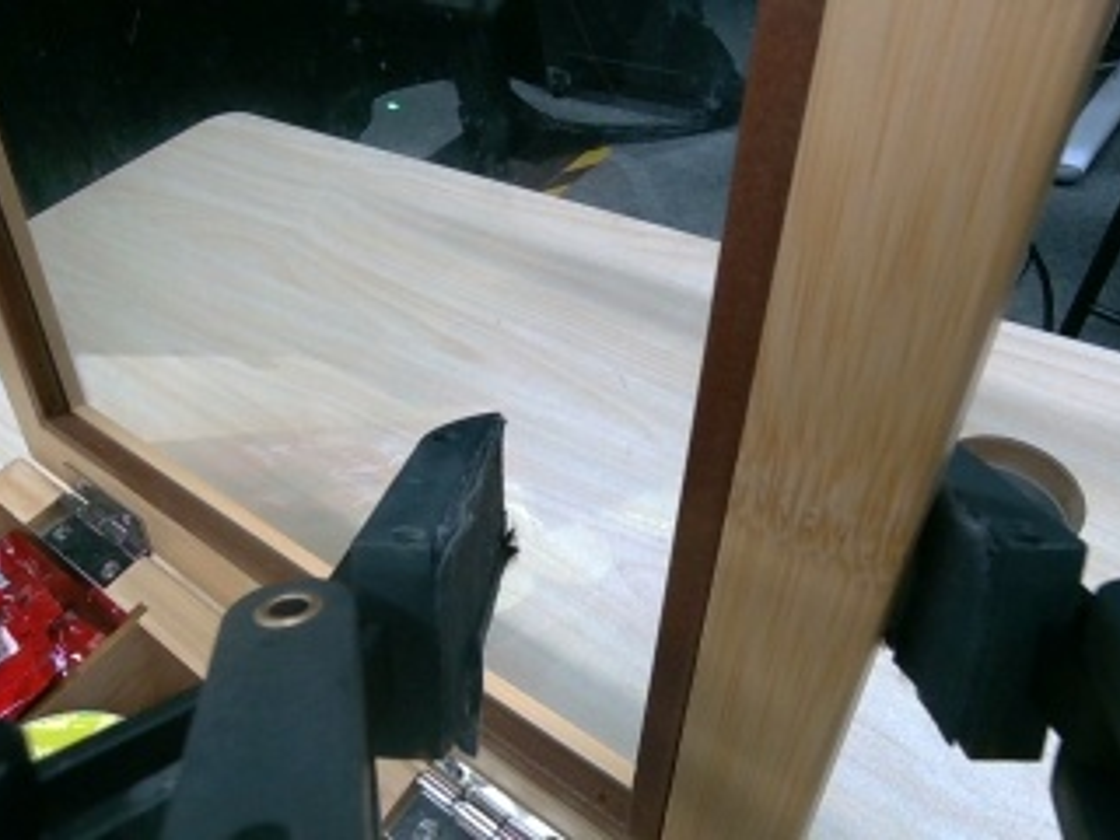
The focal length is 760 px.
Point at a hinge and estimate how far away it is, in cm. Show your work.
Position in the image: (99, 537)
Endpoints: (73, 566), (121, 506)
Apparent span = sqrt((121 - 73)^2 + (566 - 506)^2) = 77 px
Physical span: about 2.0 cm
Depth = focal length * physical span / apparent span = 760 * 2.0 / 77 = 19.7 cm
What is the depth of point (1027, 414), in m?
0.28
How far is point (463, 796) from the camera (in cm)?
13.6
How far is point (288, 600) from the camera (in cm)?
6.2
